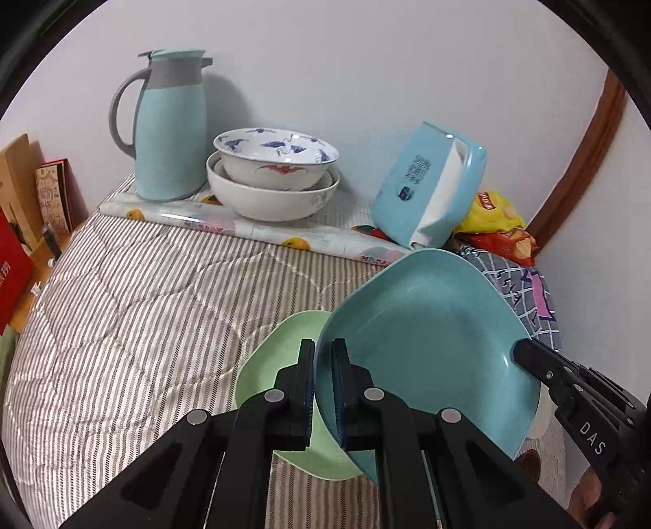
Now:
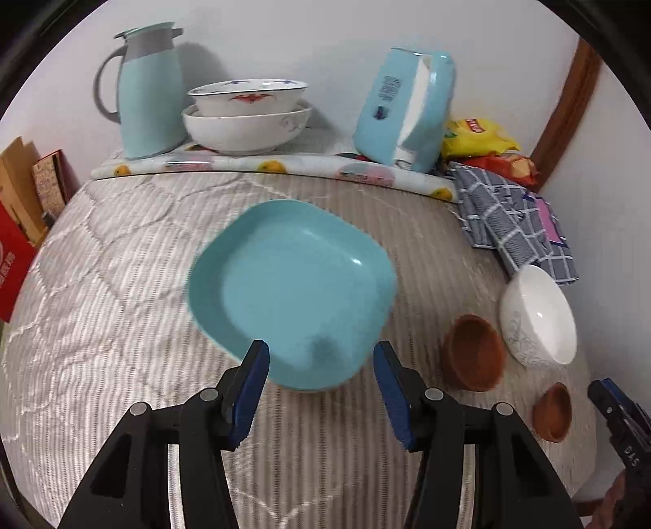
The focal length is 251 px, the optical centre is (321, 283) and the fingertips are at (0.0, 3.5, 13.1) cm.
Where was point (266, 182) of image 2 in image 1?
[289, 260]
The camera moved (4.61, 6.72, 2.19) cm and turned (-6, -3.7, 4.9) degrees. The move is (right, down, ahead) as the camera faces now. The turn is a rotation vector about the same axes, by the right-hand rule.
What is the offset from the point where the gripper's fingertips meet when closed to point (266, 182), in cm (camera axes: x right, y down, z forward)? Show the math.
In image 1: (289, 260)
Lens distortion: too large to triangulate
Estimated depth ~ 29.8 cm
Right of the camera ~ -7.1 cm
Down from the camera ~ -12.9 cm
From the fingertips = (right, down, depth) - fingertips = (-7.1, -12.9, 29.8) - (0.0, 3.5, 13.1) = (-7.1, -16.4, 16.7) cm
Would the fingertips close on that exact spot? no
